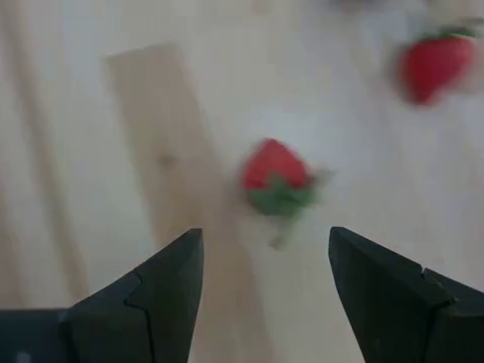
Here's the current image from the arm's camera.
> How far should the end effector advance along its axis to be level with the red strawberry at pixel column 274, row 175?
about 2.9 centimeters
